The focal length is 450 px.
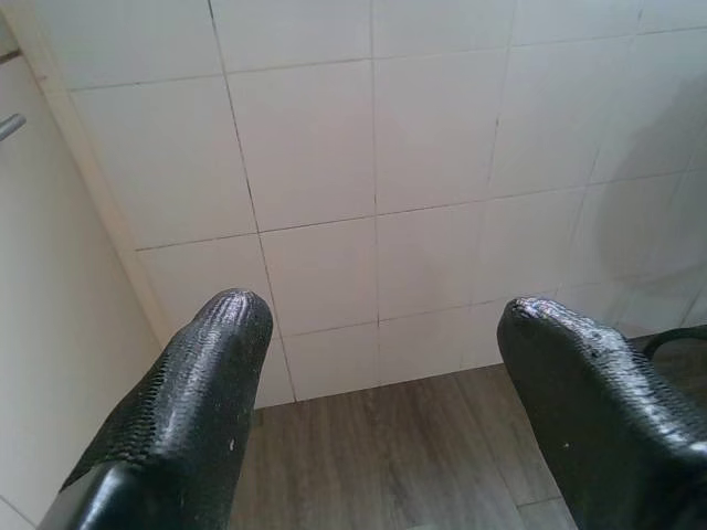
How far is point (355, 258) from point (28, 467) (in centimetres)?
52.0

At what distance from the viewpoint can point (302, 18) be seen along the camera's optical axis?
1.812ft

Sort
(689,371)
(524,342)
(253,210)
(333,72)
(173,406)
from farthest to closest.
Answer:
(689,371) → (253,210) → (333,72) → (524,342) → (173,406)

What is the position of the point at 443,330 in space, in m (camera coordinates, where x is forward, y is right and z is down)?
(0.946, 0.185, 0.143)

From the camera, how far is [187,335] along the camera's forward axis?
0.251 feet

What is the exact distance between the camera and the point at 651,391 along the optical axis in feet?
0.203

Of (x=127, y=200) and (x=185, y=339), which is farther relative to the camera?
(x=127, y=200)

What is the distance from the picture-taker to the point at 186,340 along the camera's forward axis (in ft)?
0.242

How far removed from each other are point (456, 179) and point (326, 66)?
0.903 ft

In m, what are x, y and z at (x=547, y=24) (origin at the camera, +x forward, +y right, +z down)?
(0.608, 0.261, -0.324)

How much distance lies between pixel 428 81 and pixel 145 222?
46.5cm

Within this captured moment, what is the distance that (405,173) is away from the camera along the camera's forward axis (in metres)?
0.707

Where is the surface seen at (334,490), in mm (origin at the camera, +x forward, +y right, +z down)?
(835, -40, 426)

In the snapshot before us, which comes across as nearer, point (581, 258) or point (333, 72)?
point (333, 72)

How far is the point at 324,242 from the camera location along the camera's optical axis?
75.9 cm

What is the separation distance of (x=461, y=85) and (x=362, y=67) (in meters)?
0.145

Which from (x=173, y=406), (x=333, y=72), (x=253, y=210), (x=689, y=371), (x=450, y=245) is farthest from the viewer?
(x=689, y=371)

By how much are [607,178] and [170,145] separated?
2.371 ft

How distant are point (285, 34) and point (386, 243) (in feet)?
1.195

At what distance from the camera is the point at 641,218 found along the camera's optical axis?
867 millimetres

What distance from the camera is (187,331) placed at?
78mm

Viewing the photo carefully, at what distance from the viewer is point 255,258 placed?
0.753 m

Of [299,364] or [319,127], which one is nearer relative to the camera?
[319,127]
